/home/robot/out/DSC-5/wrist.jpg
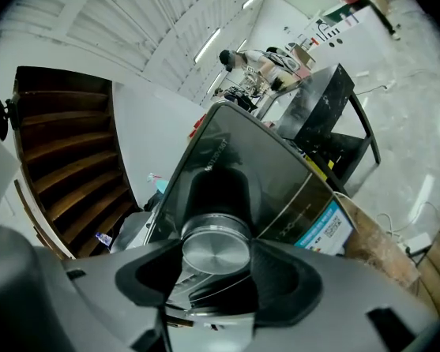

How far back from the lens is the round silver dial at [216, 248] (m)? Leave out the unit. 0.09
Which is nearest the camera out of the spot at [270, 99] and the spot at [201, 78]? spot at [270, 99]
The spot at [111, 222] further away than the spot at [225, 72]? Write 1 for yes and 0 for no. 0
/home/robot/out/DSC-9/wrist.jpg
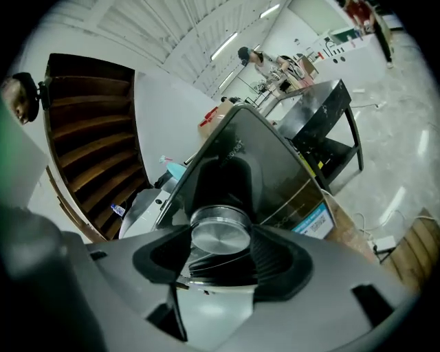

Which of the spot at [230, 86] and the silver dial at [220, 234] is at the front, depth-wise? silver dial at [220, 234]
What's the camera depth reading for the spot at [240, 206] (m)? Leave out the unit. 0.11
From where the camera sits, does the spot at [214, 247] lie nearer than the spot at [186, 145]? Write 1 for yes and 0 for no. 1
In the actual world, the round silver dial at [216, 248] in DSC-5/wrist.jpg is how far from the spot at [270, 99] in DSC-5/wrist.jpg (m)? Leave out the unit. 1.48
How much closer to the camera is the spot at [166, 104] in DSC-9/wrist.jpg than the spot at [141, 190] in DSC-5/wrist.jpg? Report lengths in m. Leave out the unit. 0.39
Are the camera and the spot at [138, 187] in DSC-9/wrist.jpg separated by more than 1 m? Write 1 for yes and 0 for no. 1
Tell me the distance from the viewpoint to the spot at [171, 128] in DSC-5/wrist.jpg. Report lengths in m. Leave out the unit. 1.44
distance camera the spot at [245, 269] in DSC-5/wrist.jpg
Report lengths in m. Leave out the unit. 0.12
